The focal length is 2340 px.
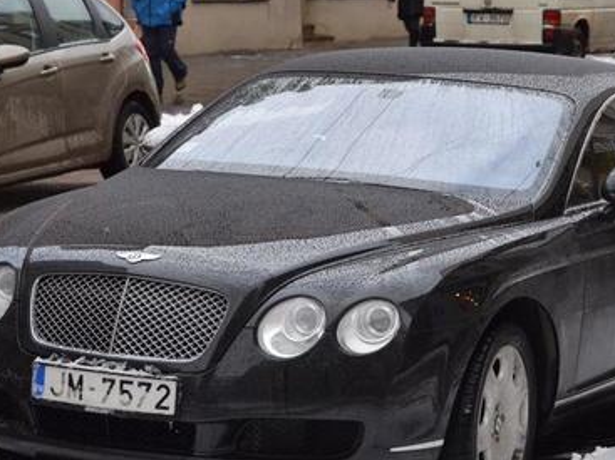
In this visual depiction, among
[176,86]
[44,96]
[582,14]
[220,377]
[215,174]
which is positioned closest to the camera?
[220,377]

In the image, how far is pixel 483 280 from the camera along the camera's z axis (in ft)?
22.5

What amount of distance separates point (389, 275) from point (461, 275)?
0.84 feet

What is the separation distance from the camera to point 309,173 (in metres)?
7.62

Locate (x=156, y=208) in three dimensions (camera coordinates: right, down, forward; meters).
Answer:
(-0.46, -0.07, 7.23)

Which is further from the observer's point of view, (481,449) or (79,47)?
(79,47)

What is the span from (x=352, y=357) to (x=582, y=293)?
3.95ft

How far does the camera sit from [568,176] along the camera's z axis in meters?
7.64

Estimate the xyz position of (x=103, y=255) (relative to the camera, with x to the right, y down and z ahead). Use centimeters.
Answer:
(-59, 7, 680)

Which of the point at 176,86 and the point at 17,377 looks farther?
the point at 176,86

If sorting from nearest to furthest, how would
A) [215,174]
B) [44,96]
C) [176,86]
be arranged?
[215,174] → [44,96] → [176,86]

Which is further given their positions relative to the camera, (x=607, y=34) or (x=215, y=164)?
(x=607, y=34)

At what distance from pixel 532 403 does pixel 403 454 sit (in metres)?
0.71

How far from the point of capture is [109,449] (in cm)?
669

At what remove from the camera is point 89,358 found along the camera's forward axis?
6672 mm

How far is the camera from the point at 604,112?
26.3ft

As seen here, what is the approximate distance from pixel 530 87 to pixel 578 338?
1042 millimetres

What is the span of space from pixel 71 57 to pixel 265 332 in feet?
31.0

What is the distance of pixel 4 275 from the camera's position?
703 cm

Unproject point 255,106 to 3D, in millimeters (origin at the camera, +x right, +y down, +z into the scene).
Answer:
(-183, -436, 8249)

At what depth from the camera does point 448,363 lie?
21.8ft

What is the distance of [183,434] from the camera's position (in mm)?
6587

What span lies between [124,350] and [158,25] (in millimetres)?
16922
